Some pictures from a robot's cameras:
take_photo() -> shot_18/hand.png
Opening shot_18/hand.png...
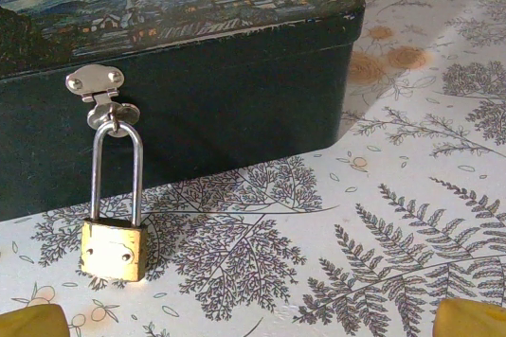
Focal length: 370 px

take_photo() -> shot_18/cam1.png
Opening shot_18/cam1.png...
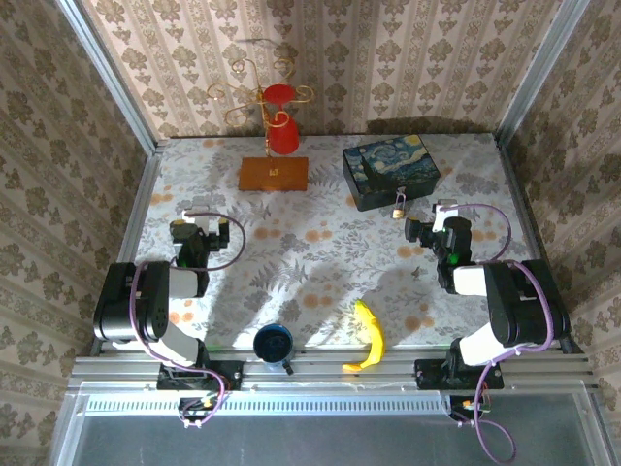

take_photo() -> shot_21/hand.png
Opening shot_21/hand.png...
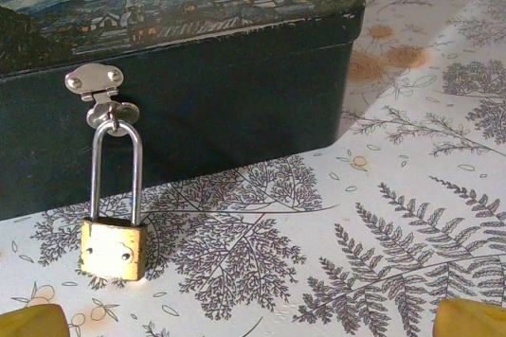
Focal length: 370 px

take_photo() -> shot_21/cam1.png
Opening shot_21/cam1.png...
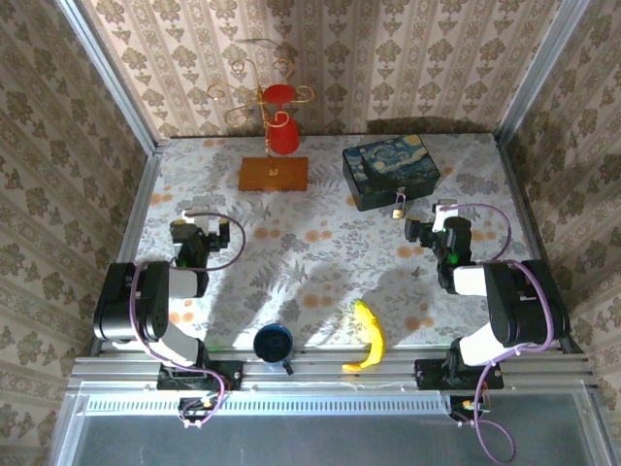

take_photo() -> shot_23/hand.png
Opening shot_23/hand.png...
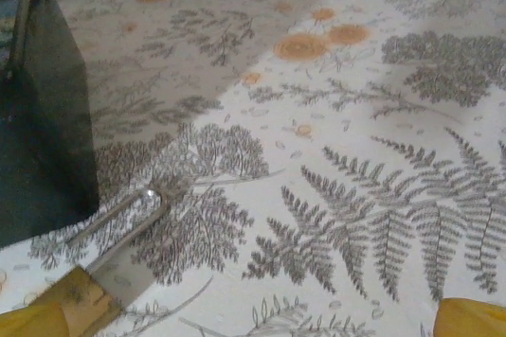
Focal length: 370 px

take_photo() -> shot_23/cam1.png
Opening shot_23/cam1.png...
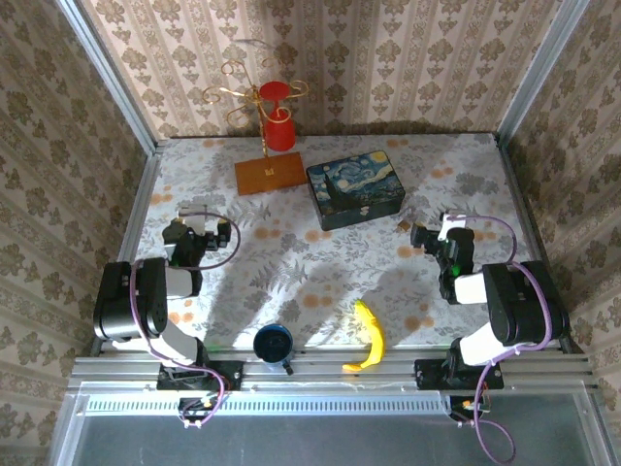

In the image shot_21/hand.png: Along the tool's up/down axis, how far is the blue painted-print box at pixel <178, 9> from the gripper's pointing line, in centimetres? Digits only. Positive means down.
-7.1
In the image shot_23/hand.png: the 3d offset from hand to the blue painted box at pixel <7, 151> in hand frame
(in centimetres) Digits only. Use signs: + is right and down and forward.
[-9.7, -2.0, 6.9]
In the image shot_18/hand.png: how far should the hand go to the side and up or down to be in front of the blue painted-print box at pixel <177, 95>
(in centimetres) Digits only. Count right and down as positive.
[-3.2, -3.5]
